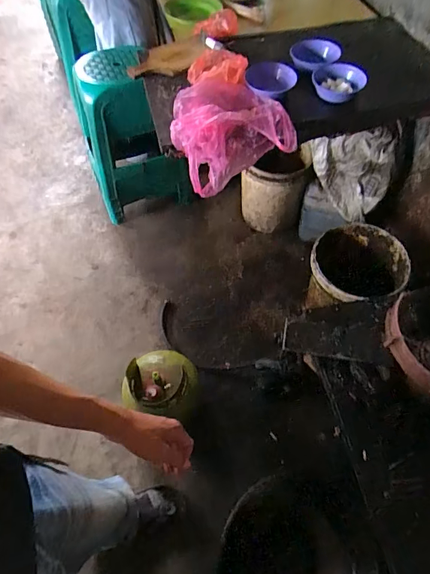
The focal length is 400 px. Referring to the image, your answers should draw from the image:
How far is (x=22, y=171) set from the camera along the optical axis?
2.12 meters

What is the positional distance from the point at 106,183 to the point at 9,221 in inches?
20.42

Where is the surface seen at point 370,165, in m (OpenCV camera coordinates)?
(0.552, -0.433, 1.413)

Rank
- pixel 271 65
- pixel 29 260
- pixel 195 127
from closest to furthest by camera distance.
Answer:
pixel 195 127, pixel 271 65, pixel 29 260

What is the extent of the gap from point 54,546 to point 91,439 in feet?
3.14

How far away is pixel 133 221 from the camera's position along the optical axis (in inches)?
75.74

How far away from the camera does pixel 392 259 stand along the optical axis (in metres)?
1.40

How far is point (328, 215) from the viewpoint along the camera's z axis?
5.325ft

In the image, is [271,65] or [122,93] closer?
[271,65]

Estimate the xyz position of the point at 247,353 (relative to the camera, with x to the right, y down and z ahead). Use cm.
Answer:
(12.6, 25.7, 153.0)

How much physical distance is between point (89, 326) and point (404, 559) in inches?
52.12

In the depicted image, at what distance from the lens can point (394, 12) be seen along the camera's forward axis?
1430 mm

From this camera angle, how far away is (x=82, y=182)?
2140 mm

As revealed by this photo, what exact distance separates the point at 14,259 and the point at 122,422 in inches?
61.11

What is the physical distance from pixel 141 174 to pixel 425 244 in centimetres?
124.6

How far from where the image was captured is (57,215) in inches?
79.44

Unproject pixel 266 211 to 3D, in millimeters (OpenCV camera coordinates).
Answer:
(230, -338, 1787)

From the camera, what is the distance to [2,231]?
1901 mm

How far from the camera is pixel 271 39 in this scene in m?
1.35

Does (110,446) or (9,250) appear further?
(9,250)

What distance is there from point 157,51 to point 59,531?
1283mm

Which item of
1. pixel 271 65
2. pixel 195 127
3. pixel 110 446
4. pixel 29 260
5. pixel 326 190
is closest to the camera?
pixel 195 127

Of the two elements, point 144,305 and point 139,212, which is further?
point 139,212
